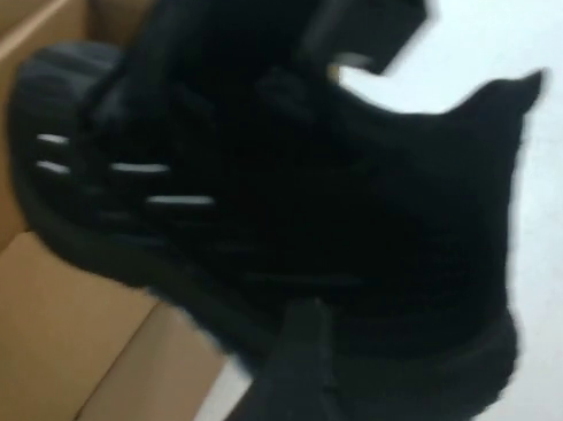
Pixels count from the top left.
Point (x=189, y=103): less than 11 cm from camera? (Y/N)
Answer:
N.
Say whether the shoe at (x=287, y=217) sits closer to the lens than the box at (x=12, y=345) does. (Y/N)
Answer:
Y.
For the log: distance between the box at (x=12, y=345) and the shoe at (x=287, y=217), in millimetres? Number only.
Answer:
317
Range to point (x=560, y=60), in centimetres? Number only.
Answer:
60.9
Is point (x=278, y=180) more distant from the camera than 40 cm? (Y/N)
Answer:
N.
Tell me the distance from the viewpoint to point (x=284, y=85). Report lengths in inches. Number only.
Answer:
9.1
